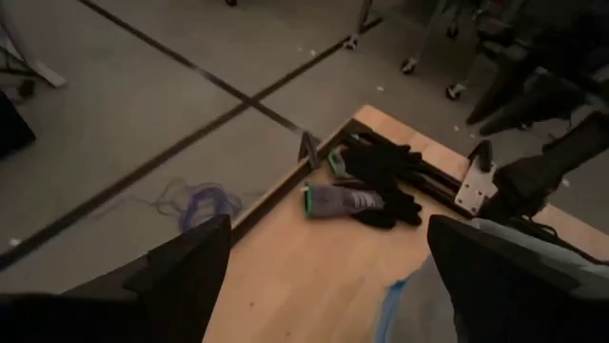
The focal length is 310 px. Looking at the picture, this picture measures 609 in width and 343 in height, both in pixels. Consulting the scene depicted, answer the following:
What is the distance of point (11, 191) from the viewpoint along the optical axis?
150.1 centimetres

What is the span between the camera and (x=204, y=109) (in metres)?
2.105

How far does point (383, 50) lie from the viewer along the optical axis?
117.88 inches

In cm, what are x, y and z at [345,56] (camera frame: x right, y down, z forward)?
(36.4, -108.2, 283.1)

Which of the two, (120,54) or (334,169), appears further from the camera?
(120,54)

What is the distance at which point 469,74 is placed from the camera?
9.449 ft

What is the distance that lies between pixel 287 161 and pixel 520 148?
1.806 metres

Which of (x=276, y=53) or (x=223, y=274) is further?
(x=276, y=53)

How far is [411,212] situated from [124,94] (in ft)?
7.013

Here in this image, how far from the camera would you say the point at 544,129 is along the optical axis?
2548mm

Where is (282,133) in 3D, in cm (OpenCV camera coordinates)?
(-16.2, -26.9, 205.8)

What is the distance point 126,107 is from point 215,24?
4.376 ft

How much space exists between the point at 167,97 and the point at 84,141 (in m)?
0.592

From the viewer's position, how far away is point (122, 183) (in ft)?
5.350

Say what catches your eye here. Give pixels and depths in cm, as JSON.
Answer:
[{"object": "gloves", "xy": [365, 189], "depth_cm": 65.2}]

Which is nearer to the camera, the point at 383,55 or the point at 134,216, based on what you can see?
the point at 134,216

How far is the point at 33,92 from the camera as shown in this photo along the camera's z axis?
1.950 metres

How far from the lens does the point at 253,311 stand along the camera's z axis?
18.89 inches
